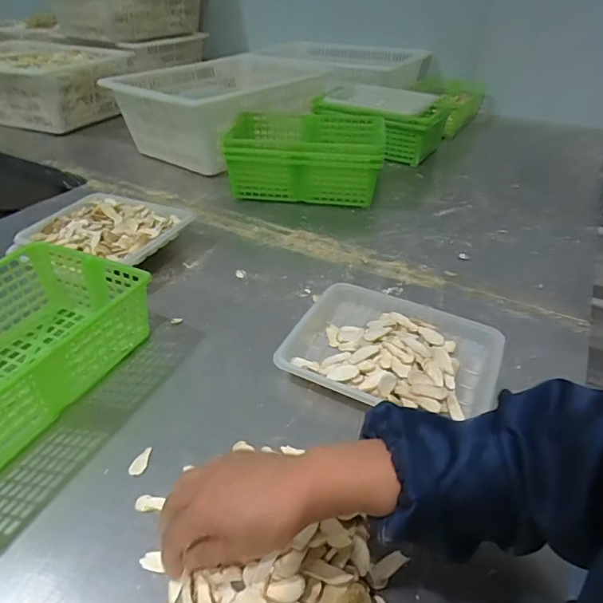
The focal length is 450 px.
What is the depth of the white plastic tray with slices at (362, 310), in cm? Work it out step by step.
Opposite edges: (285, 337), (495, 400)
Real size ≈ 29.3 cm
Apparent size = √((495 - 285)² + (400 - 337)²) = 219 px
Depth = focal length · real size / apparent size = 450 · 29.3 / 219 = 60.2 cm
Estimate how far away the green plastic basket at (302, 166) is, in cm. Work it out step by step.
Opposite edges: (221, 151), (383, 163)
Real size ≈ 38.4 cm
Apparent size = √((383 - 221)² + (163 - 151)²) = 162 px
Depth = focal length · real size / apparent size = 450 · 38.4 / 162 = 106.7 cm
